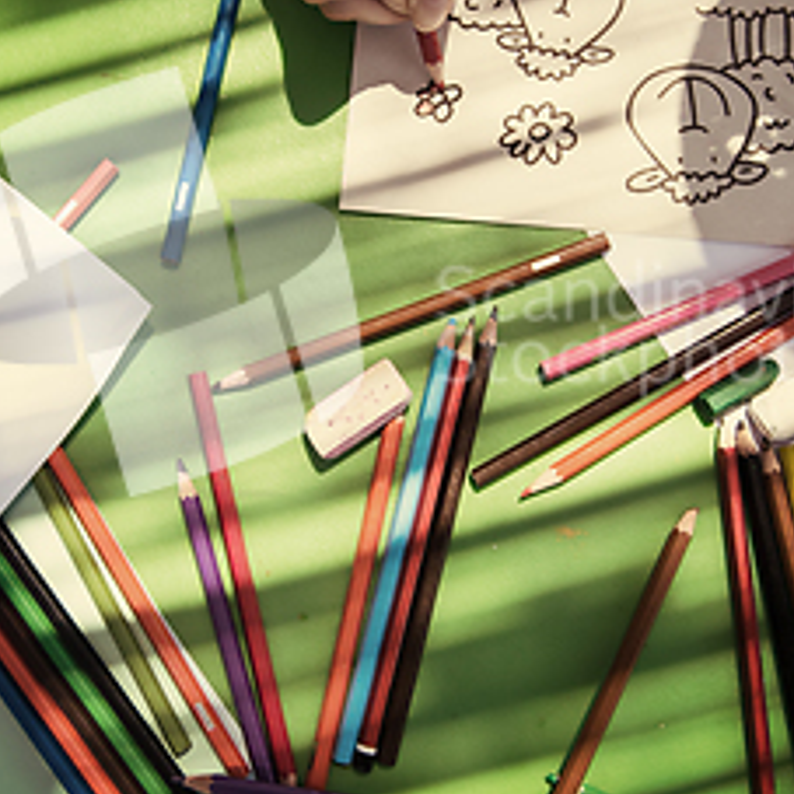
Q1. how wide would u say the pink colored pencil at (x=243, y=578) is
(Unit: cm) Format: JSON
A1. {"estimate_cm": 0.8}

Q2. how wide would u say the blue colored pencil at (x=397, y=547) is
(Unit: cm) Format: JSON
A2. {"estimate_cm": 0.8}

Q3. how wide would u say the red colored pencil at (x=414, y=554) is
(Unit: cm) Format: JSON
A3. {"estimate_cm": 0.7}

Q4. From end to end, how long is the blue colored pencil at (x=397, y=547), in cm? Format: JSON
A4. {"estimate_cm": 17.3}

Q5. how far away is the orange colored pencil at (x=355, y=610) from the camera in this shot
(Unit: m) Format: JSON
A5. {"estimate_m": 0.372}

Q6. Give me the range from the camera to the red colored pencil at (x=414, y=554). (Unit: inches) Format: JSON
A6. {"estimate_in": 14.7}

